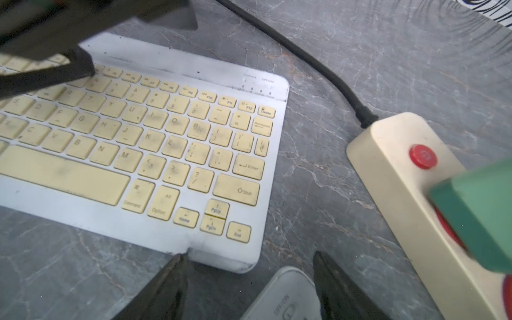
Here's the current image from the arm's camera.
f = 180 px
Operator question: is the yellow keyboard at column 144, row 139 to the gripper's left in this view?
yes
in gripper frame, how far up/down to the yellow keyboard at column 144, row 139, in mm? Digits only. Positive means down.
-41
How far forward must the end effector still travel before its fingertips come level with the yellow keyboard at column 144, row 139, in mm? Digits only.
60
